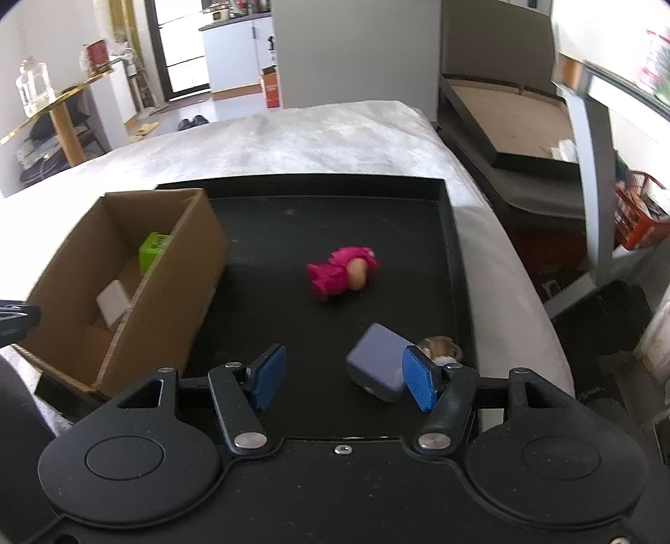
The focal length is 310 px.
If each half of the frame held a separate inventory, which half's inventory, left or right, would contain the box located at x=110, y=244? Return JSON.
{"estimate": "left"}
Which side of centre, left or right, is the only one the part of the box located at x=110, y=244 is present in? Return JSON.
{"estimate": "left"}
